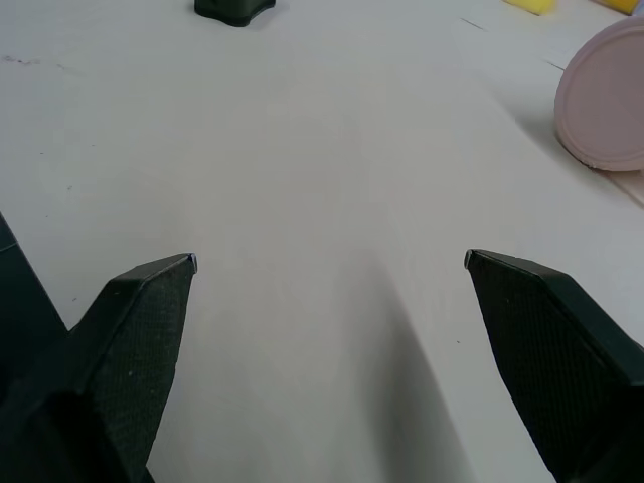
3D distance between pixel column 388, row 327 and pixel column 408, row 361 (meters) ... 0.013
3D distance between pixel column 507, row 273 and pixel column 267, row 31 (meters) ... 0.249
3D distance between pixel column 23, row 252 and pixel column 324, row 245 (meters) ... 0.101
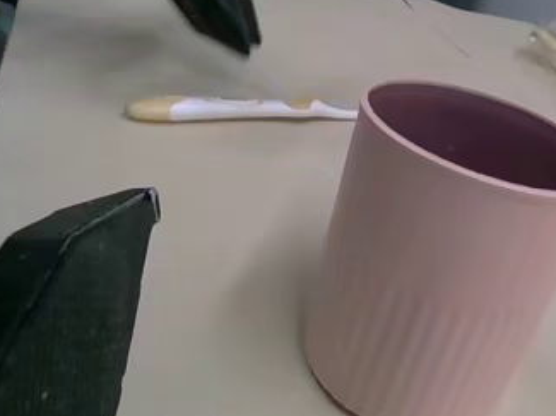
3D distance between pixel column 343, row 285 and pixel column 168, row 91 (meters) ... 0.227
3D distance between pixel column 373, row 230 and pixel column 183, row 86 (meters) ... 0.246
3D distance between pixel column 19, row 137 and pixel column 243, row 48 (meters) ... 0.120
